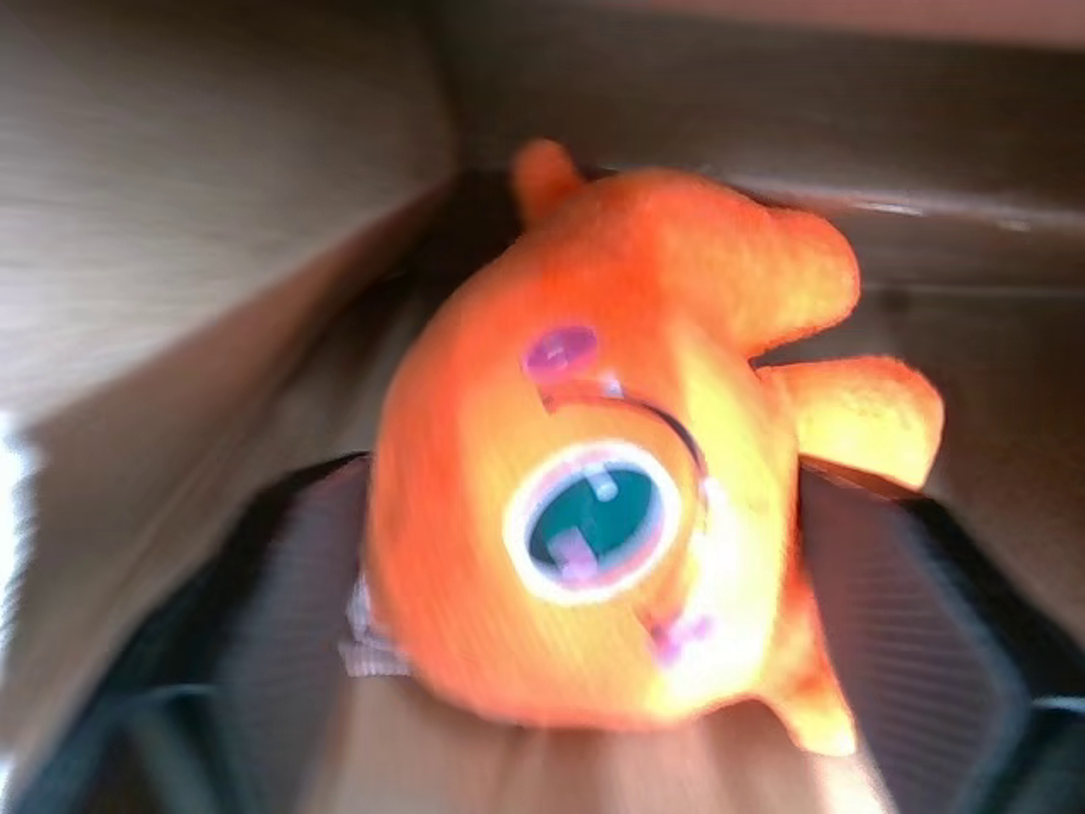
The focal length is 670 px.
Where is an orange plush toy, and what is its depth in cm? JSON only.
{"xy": [582, 541], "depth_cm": 9.4}
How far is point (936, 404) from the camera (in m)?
0.13
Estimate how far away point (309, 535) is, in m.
0.08
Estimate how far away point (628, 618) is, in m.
0.10
